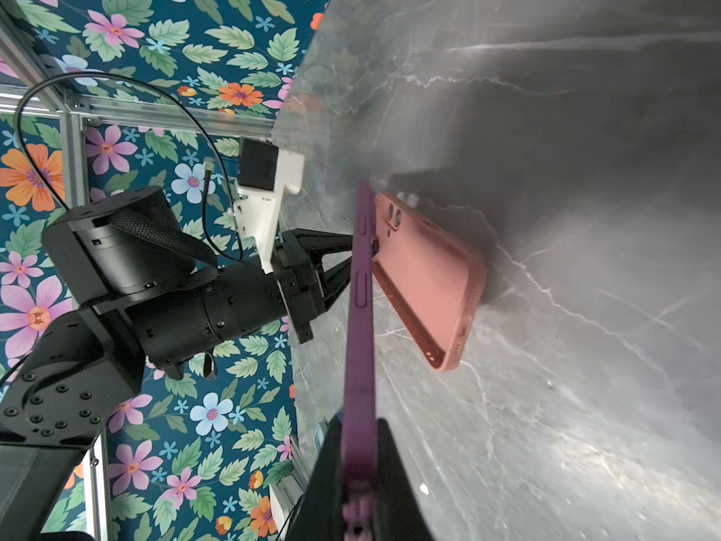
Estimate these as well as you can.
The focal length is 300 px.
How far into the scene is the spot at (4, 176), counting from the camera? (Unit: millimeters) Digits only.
552
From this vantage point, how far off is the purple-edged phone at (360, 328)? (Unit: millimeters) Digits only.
96
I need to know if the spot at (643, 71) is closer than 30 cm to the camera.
yes
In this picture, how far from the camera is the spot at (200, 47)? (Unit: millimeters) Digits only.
482
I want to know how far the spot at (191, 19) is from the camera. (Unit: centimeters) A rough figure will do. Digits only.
43
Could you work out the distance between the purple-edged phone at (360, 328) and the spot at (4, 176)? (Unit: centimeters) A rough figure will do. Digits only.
83
